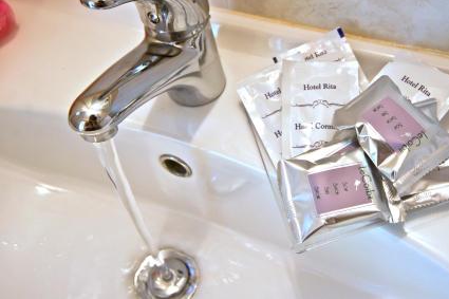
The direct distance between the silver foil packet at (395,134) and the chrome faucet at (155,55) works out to 7 inches.
